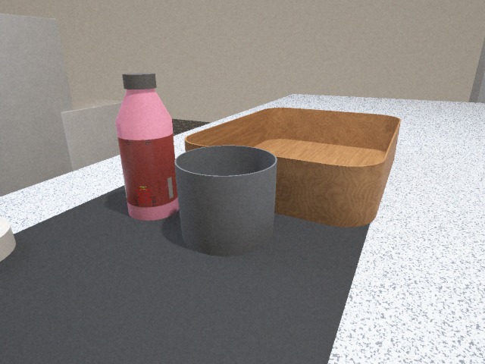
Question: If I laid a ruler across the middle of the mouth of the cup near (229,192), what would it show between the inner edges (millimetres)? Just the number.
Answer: 87

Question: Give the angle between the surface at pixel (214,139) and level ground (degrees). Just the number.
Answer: 90

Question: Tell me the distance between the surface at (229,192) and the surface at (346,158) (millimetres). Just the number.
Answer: 330

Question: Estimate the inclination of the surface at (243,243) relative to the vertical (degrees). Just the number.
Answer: 2

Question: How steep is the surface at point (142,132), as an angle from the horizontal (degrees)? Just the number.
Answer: 90

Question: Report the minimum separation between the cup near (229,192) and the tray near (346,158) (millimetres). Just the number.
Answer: 10

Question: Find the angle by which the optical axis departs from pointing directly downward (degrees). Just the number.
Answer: 68

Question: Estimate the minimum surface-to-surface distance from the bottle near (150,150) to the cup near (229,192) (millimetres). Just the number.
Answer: 24

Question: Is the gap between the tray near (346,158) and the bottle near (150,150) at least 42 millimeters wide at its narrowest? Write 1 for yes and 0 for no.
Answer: 0

